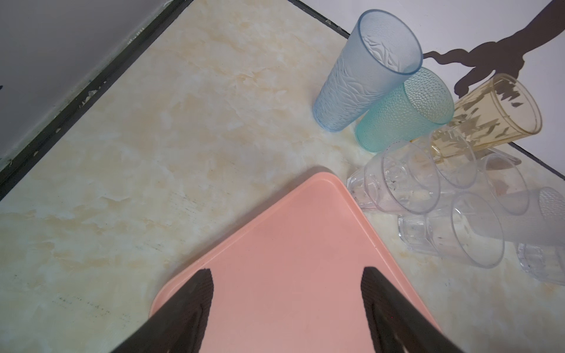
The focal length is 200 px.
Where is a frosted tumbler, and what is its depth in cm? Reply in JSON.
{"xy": [381, 74], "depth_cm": 20.3}
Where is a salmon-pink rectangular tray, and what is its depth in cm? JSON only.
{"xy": [287, 267], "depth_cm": 24.8}
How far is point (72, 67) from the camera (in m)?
0.268
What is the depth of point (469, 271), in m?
0.325
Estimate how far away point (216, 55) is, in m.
0.309
